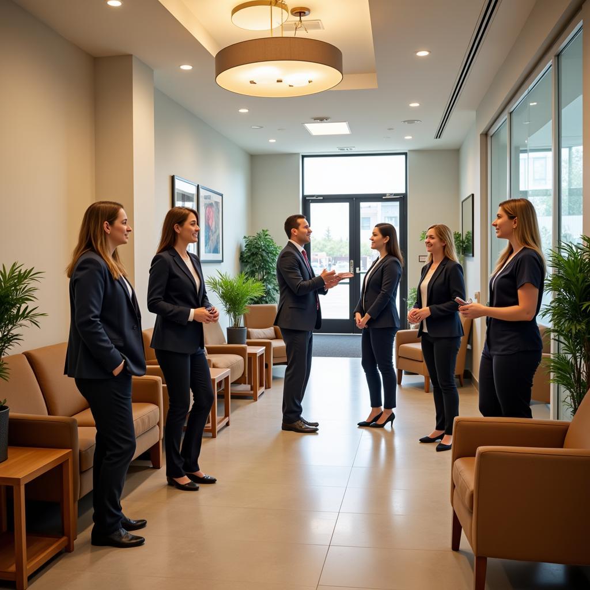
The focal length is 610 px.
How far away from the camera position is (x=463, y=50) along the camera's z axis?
17.0 ft

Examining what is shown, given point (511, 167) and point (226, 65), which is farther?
point (511, 167)

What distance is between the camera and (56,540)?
283cm

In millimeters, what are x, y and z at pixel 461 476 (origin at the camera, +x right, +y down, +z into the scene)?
(721, 784, 2631)

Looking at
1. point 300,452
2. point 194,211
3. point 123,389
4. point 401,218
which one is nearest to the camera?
point 123,389

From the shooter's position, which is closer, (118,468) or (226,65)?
(118,468)

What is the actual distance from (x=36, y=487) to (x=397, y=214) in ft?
29.4

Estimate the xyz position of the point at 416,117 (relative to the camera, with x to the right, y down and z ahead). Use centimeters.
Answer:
(158, -230, 788)

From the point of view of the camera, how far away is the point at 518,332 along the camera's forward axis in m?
3.08

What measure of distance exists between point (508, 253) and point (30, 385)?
2838mm

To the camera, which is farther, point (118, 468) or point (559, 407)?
point (559, 407)

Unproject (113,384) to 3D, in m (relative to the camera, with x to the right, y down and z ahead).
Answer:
(-0.86, 0.42, 2.88)

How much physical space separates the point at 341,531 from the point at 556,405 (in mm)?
1816

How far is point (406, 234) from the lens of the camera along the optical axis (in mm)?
10805

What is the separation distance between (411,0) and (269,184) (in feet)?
22.4

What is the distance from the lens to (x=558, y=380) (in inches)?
114

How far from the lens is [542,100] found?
14.5ft

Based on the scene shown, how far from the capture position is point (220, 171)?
8.83m

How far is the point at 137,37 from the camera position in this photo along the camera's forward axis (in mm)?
4809

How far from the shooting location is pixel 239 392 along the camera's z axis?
6.49m

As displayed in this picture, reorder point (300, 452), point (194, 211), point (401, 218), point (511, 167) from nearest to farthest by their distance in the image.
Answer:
point (194, 211) → point (300, 452) → point (511, 167) → point (401, 218)

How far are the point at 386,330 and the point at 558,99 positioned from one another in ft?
6.75

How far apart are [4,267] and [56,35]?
2.59 m
